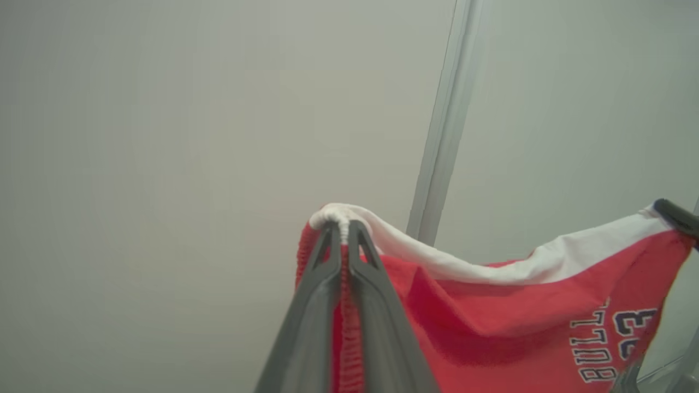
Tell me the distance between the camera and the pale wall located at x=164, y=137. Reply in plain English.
It's roughly 315 millimeters from the lens.
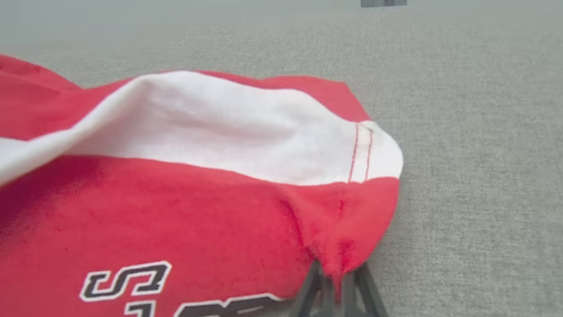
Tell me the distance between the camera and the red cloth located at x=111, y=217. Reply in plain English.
It's roughly 148 millimeters from the lens.
